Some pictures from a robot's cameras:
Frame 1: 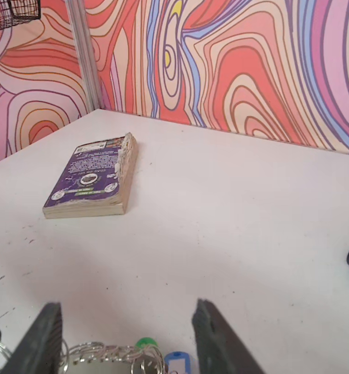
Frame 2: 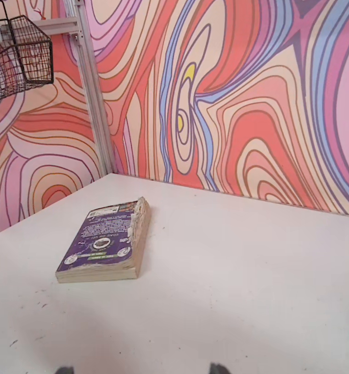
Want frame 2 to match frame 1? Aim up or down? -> down
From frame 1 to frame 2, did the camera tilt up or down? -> up
